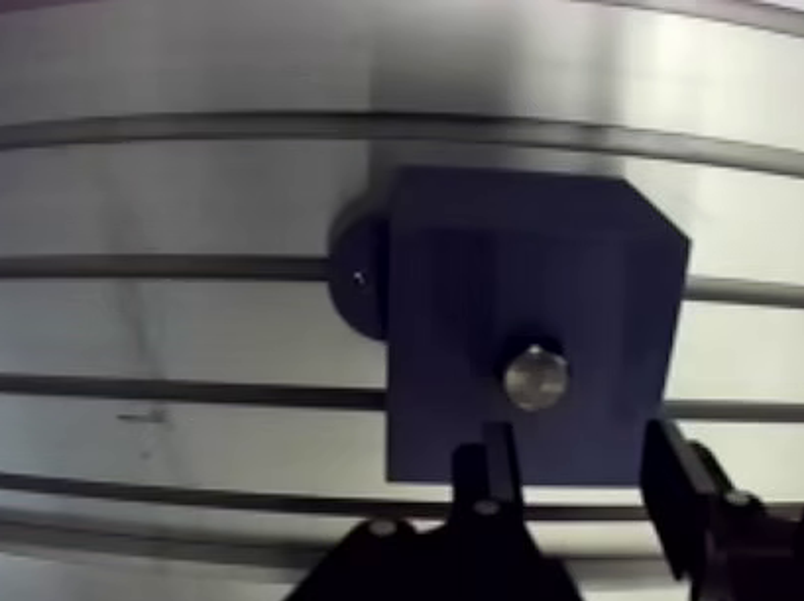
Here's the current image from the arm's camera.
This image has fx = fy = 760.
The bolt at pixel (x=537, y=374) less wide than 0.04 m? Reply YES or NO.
YES
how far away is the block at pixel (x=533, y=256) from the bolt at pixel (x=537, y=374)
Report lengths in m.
0.029
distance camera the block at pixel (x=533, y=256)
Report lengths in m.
0.179
